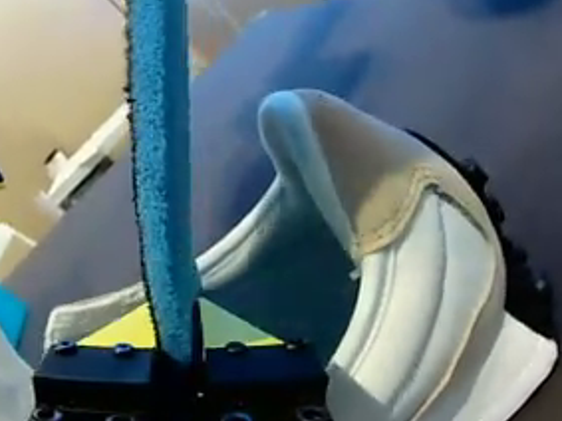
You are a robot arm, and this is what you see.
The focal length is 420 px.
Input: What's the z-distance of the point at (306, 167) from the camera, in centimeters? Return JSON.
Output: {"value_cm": 10.8}
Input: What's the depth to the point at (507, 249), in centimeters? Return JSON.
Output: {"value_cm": 16.4}
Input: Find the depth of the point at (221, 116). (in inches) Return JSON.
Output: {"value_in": 21.4}
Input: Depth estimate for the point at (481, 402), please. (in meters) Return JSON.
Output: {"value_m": 0.109}
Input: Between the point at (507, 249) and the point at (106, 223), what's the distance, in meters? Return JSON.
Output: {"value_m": 0.521}
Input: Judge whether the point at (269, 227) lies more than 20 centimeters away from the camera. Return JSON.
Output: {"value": false}
